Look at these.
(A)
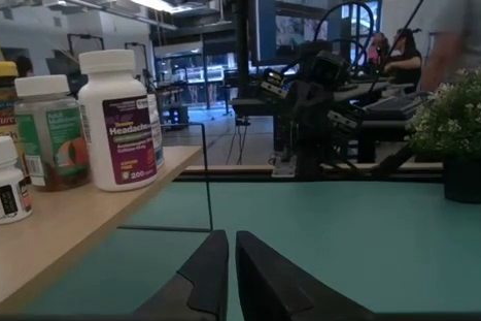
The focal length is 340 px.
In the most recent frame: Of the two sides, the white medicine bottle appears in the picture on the left.
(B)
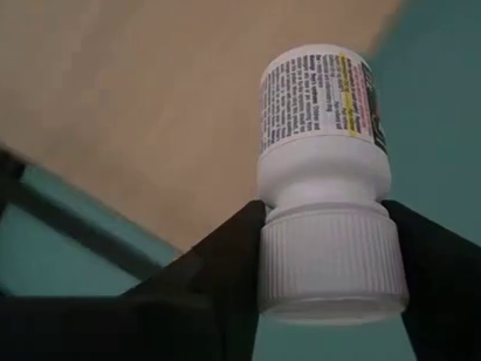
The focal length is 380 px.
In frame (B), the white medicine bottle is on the right.
